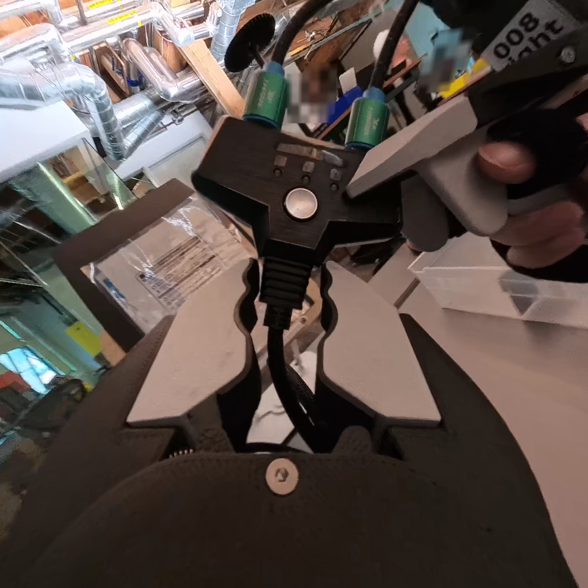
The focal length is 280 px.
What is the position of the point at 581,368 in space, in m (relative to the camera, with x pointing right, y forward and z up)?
(0.311, 0.310, -0.079)

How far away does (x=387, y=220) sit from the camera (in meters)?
0.125

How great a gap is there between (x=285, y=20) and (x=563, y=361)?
475.6 cm

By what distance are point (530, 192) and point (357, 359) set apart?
117 millimetres

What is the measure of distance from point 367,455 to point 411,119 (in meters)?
3.612

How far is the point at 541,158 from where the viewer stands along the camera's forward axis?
0.366ft

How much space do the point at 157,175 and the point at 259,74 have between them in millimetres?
4289

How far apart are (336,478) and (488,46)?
24.4cm

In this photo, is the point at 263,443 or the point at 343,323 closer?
the point at 343,323

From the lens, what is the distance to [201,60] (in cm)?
263.7

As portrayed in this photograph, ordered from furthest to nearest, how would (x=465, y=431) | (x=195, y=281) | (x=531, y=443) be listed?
1. (x=195, y=281)
2. (x=531, y=443)
3. (x=465, y=431)

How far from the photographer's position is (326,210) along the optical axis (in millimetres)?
122

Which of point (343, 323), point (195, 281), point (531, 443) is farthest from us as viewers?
point (195, 281)

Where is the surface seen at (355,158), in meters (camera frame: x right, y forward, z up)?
(0.029, 0.128, 0.064)

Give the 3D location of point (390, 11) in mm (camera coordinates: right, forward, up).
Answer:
(1703, 4728, 5022)

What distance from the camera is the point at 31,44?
180.5 cm

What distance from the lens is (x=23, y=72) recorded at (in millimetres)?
1909

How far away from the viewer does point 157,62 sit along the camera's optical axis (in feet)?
9.067

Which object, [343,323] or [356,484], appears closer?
[356,484]

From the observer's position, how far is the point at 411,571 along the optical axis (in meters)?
0.042

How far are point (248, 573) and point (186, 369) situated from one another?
4.4 centimetres

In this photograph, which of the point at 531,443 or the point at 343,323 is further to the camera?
the point at 531,443

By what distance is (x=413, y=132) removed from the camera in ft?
0.369
